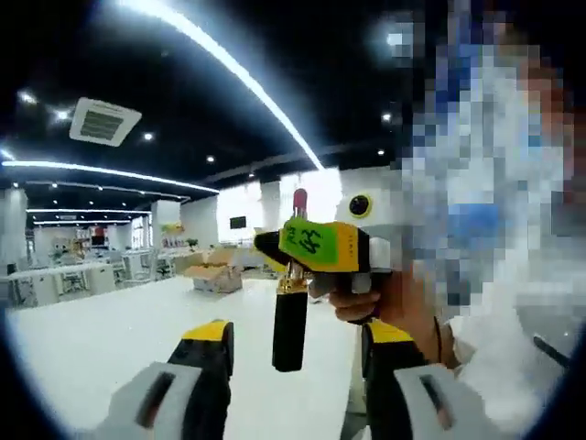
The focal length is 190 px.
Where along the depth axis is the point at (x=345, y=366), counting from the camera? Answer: Roughly 284 mm from the viewpoint.
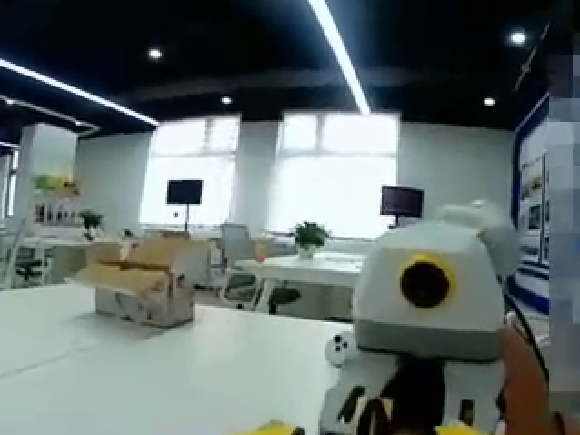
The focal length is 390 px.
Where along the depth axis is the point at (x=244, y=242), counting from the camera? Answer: Roughly 2918 mm from the viewpoint.
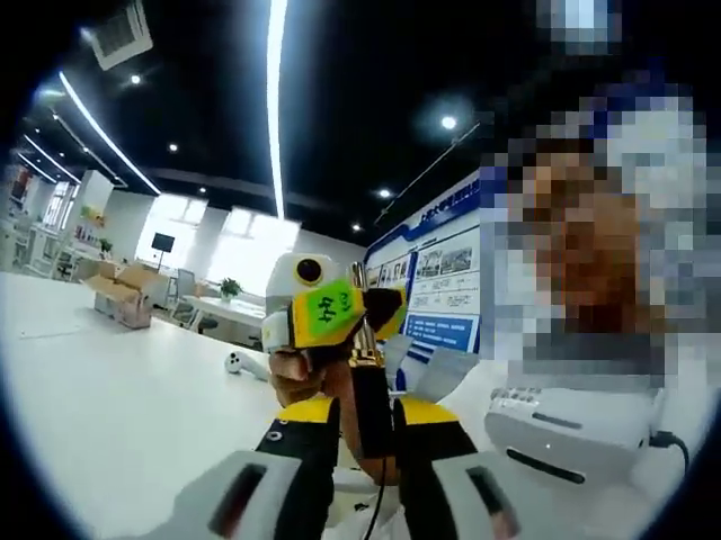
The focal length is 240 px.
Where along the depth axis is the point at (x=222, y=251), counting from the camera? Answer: Roughly 4349 mm from the viewpoint.
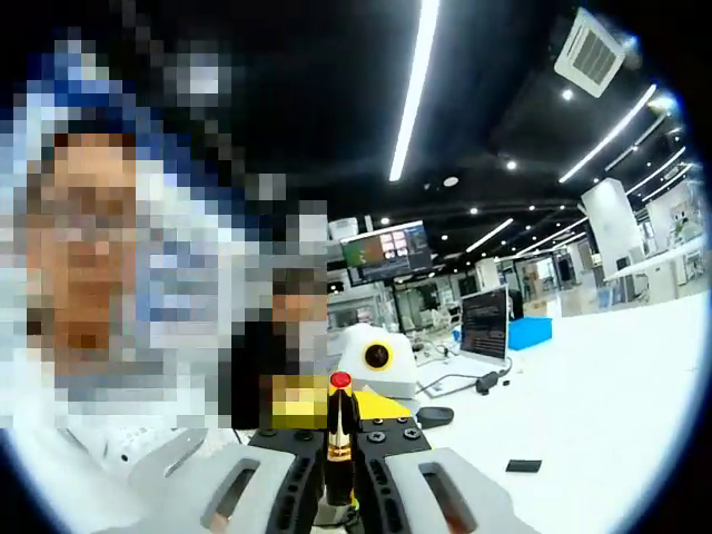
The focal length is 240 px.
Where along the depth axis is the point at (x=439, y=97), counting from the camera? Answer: Roughly 1678 mm from the viewpoint.
